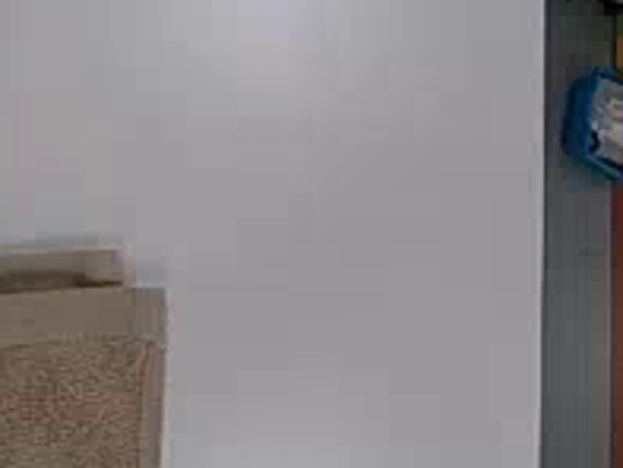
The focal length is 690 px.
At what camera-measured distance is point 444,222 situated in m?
0.34

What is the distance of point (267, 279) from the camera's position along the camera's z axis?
27.5 cm

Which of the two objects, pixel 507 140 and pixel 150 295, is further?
pixel 507 140

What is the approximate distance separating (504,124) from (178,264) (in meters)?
0.19

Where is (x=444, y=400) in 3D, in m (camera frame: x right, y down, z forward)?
(0.061, 0.079, 0.342)

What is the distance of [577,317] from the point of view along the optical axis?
6.417ft

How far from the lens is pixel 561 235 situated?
74.08 inches

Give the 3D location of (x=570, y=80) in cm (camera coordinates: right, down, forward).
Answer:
(64.4, -39.1, 184.4)

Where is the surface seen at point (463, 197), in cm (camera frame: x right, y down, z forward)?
(7.1, -1.8, 34.3)

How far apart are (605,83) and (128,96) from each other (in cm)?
178.9

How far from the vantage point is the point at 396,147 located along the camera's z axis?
0.31 meters

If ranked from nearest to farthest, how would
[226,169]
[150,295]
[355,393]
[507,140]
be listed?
[150,295] → [226,169] → [355,393] → [507,140]

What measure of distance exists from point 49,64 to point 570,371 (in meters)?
1.95

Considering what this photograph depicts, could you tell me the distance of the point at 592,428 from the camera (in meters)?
2.04

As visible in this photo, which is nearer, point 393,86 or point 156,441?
point 156,441

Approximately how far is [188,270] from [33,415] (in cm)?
7.8

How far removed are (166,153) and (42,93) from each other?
4.9 centimetres

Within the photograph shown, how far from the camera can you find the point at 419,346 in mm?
330

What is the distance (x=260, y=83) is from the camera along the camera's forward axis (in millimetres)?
268

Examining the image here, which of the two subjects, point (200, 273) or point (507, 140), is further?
point (507, 140)

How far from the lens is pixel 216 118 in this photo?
257 millimetres

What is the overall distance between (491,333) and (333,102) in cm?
14.9

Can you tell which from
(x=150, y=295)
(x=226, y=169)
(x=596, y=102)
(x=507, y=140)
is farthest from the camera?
(x=596, y=102)
